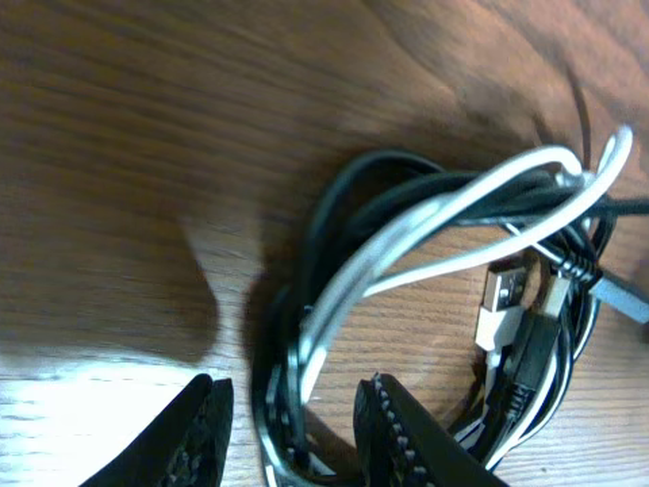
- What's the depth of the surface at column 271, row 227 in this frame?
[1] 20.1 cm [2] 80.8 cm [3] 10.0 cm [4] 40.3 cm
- [3]
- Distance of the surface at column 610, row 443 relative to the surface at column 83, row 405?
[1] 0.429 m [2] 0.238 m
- [2]
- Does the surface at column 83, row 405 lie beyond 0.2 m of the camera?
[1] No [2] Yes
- [1]
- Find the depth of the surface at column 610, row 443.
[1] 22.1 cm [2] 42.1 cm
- [1]
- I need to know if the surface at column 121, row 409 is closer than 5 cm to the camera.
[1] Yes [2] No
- [2]
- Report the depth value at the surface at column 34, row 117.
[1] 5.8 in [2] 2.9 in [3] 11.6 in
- [2]
